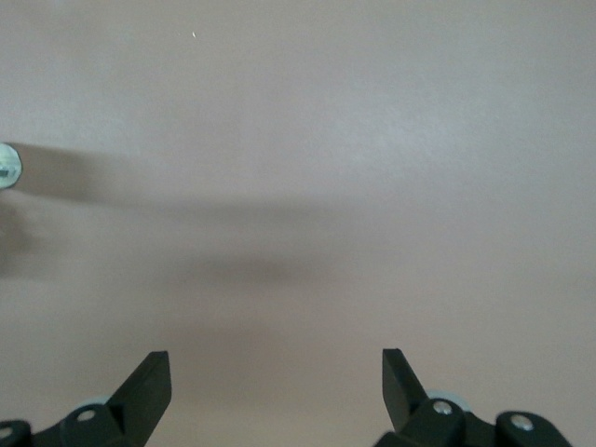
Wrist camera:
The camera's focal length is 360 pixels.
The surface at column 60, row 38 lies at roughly 51.9 cm from the camera.
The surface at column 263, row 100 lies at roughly 50.8 cm from the camera.
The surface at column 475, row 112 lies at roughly 48.4 cm from the camera.
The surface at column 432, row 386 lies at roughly 55.6 cm from the camera.
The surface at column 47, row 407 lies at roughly 62.9 cm from the camera.
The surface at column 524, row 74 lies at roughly 47.0 cm from the camera.
